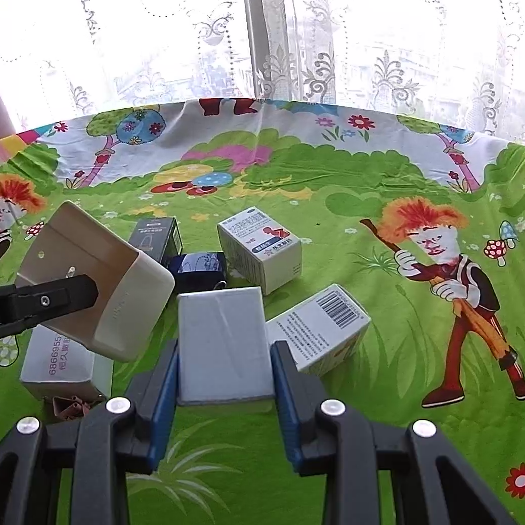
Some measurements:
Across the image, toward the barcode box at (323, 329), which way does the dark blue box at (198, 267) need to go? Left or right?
right
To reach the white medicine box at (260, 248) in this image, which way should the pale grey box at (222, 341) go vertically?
up
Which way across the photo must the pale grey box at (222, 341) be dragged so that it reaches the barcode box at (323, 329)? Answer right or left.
right
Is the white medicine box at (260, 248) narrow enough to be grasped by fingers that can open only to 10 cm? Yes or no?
yes
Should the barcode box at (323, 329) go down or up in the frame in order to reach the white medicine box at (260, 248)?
up
